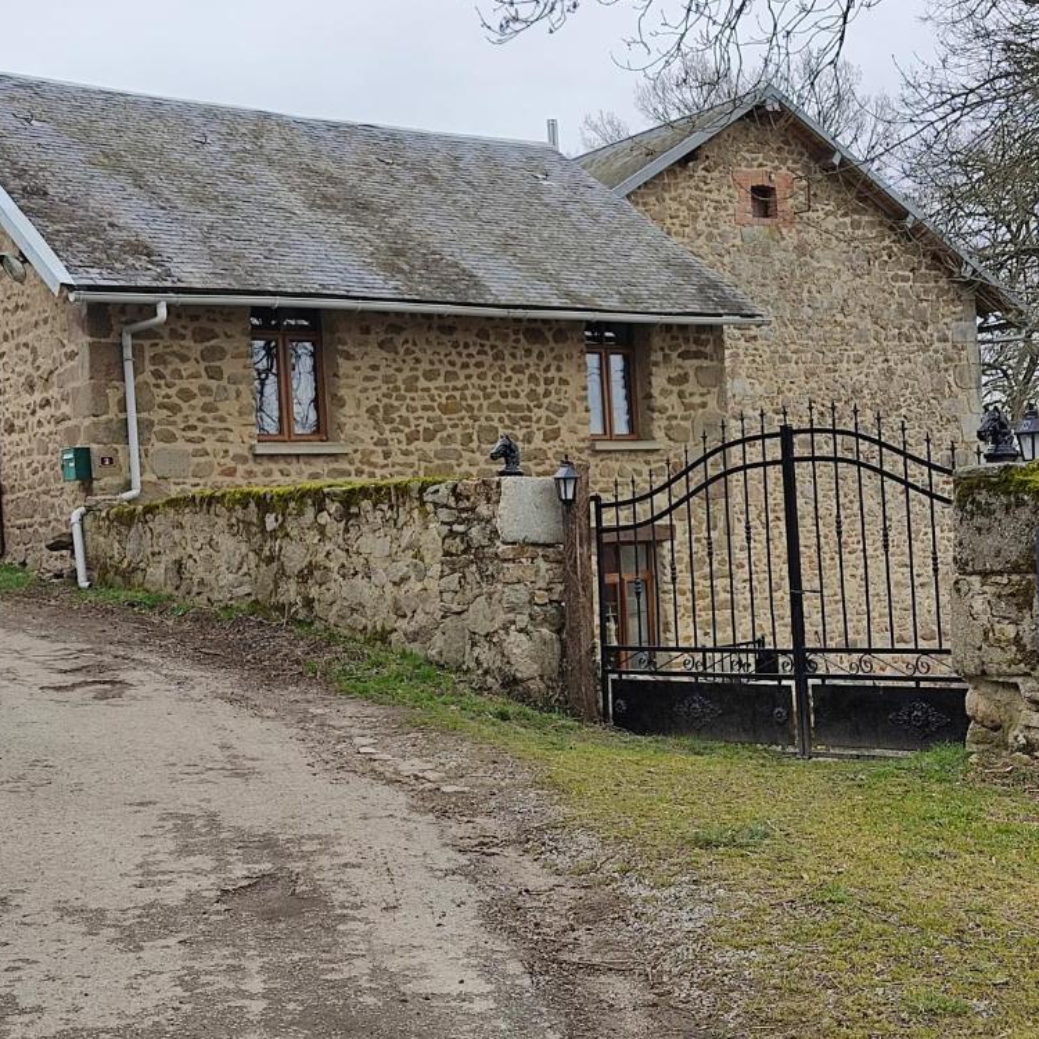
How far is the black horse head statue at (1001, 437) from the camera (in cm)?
764.8
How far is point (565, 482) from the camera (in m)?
9.977
